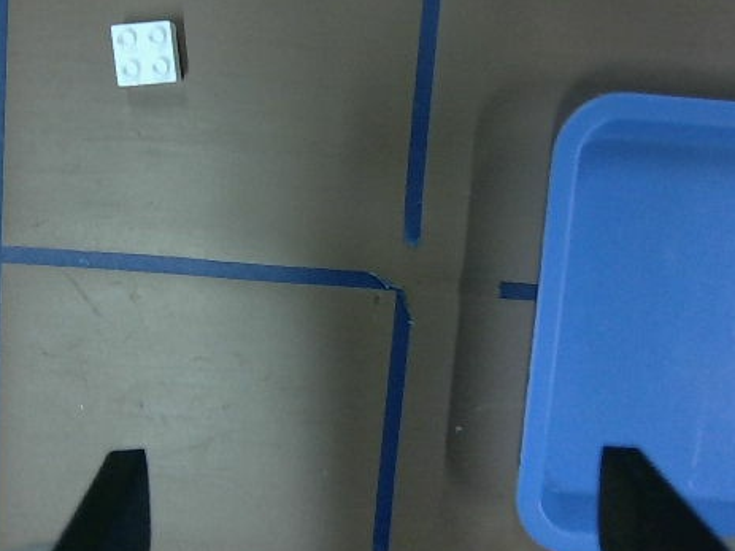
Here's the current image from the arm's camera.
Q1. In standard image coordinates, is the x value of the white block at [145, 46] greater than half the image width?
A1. no

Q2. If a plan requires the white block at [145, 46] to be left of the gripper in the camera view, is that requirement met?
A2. yes

